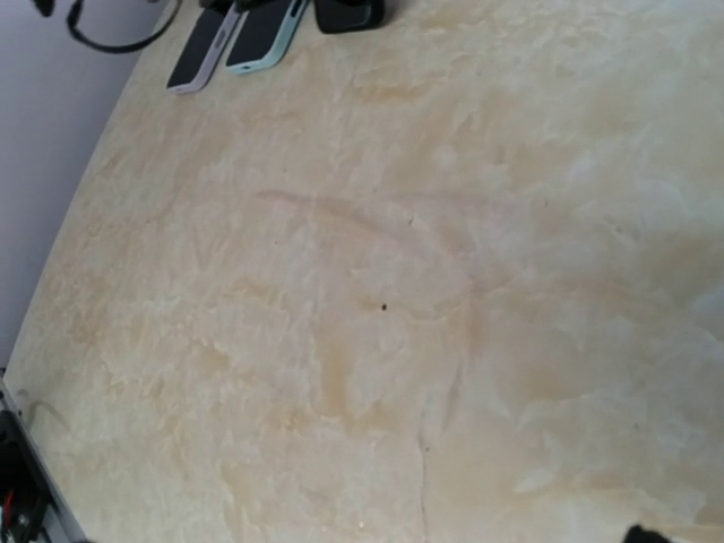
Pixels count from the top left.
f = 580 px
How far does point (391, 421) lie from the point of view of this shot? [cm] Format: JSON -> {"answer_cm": 26.0}
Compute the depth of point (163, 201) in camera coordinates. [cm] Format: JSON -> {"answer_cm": 49.5}
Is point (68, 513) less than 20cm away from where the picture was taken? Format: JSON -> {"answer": false}
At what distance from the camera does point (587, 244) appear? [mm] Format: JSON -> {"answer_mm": 225}
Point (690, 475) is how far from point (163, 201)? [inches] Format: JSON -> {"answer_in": 17.7}
